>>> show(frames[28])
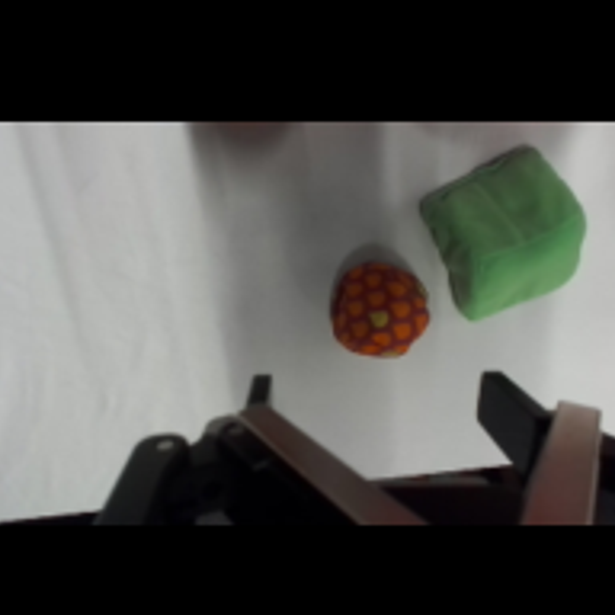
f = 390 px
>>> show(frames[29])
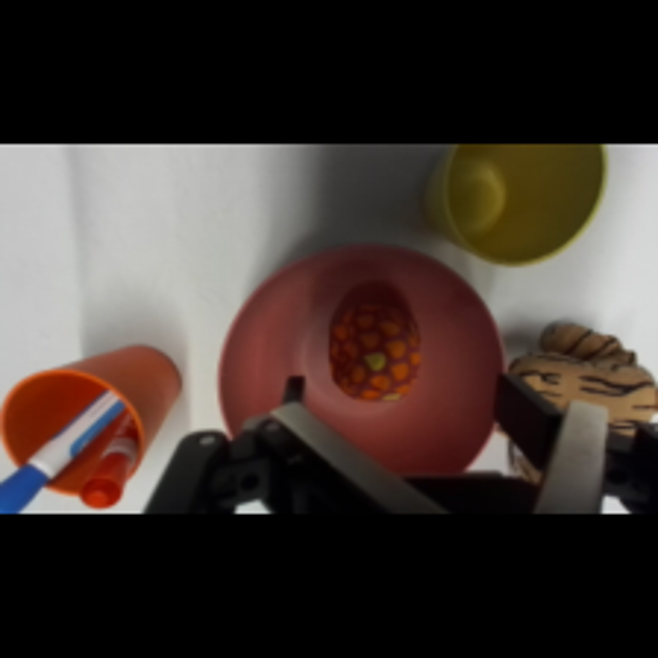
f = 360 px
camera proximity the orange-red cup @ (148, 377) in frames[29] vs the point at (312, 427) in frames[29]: point at (312, 427) in frames[29]
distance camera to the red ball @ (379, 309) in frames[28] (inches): 9.6
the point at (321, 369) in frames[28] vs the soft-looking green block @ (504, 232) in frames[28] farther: point at (321, 369) in frames[28]
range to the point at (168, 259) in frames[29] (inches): 10.0
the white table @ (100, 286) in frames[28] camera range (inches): 11.3
